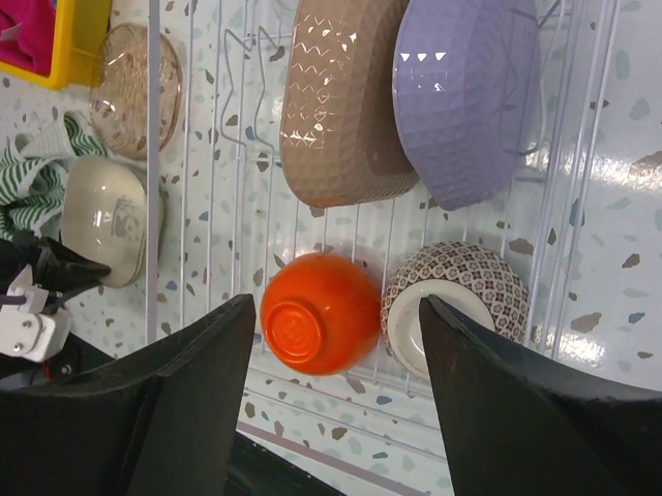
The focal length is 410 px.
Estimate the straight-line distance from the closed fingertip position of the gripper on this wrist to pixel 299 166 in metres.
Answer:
0.096

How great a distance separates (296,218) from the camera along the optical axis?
0.400 metres

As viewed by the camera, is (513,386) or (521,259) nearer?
(513,386)

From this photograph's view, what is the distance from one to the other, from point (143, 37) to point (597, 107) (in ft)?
1.538

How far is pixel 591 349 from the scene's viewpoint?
1.002 feet

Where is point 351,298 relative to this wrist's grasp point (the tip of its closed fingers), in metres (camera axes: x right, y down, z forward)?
(0.011, 0.016, 0.169)

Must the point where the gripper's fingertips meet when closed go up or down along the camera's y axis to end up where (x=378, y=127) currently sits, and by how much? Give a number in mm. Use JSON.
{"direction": "up", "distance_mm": 84}

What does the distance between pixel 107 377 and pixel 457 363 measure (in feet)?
0.263

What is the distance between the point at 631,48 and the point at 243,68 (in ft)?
1.078

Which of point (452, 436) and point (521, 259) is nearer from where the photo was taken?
point (452, 436)

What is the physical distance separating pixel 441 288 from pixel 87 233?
18.76 inches

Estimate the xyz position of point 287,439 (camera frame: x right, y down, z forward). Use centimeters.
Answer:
(-5.7, 20.2, 44.1)

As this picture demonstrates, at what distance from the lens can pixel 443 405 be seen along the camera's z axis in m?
0.119

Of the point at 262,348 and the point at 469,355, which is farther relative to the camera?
the point at 262,348

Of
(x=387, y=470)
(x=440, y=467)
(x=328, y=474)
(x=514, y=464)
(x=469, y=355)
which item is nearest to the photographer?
(x=514, y=464)

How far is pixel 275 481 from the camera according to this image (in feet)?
1.476

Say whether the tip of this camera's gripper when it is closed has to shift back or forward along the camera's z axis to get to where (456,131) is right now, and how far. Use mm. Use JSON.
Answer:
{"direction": "forward", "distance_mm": 39}

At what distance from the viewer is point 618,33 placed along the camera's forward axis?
0.905 feet

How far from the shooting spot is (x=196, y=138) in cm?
44.7

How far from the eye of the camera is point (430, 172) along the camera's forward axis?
212 mm

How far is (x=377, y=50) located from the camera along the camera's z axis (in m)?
0.194

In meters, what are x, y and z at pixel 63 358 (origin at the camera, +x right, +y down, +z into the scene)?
(-0.405, 0.152, 0.591)

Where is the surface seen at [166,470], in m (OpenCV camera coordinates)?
(-0.033, 0.041, 0.077)

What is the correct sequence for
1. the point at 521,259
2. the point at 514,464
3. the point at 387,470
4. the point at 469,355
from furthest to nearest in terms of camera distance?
the point at 387,470, the point at 521,259, the point at 469,355, the point at 514,464

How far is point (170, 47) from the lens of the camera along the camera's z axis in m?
0.445

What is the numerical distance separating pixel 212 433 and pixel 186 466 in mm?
16

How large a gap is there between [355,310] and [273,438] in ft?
0.735
